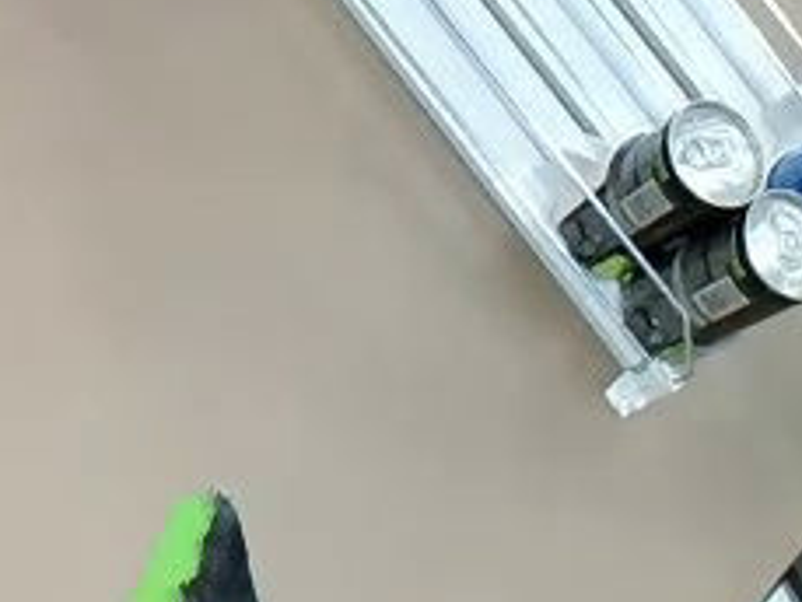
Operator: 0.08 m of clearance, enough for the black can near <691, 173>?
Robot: Yes.
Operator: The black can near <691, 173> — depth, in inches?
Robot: 21.6 in.
